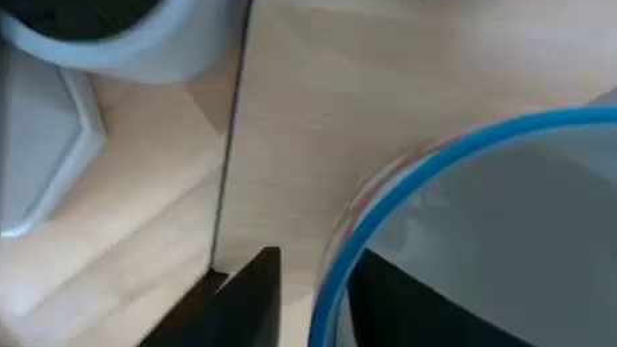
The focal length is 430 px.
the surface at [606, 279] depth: 177 mm
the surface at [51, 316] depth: 229 mm
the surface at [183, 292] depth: 225 mm
